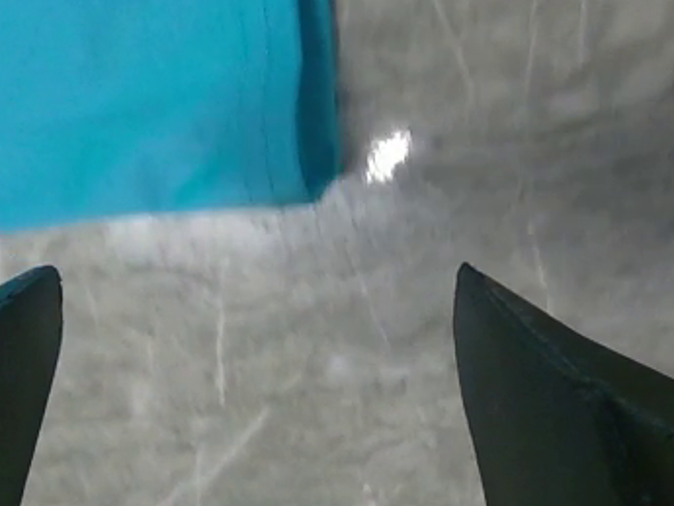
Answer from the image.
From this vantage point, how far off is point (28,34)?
19.0 centimeters.

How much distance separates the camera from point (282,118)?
17.2 centimeters.

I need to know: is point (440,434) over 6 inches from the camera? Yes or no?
Yes.

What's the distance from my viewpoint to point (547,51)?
16.0 centimeters.

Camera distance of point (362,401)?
21.1 centimeters.

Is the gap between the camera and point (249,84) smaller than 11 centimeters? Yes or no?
No.

